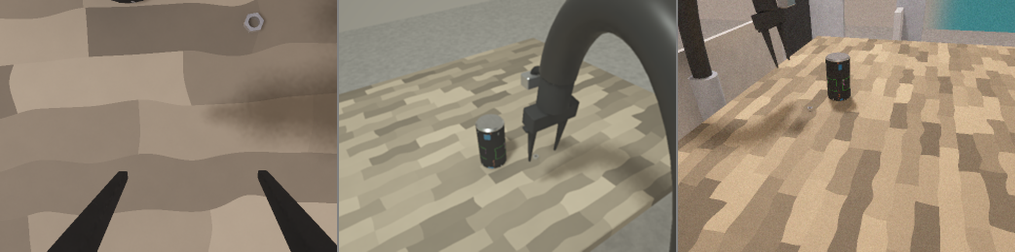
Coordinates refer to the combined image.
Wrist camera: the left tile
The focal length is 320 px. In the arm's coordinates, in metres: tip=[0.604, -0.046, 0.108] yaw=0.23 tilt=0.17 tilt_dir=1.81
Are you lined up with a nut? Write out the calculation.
Nut: at (257, 19)
Going straight down, the gripper lands at: (192, 143)
Error right in the image ≈ 0.050 m
Error up in the image ≈ 0.093 m
Image right, in the arm's axes = (cos(yaw), sin(yaw)) = (cos(0.23), sin(0.23)) = (0.974, 0.228)
Image up, in the arm's axes = (-sin(yaw), cos(yaw)) = (-0.228, 0.974)
Move = error right · image right + error up · image up = 0.050 · (0.974, 0.228) + 0.093 · (-0.228, 0.974) = (0.027, 0.102) m
New position = tip + move = (0.604, -0.046) + (0.027, 0.102) = (0.631, 0.056) m
Distance to move = √(0.027² + 0.102²) = 0.106 m
Lined up (within 0.02 m)? 0.106 ≥ 0.02, so no
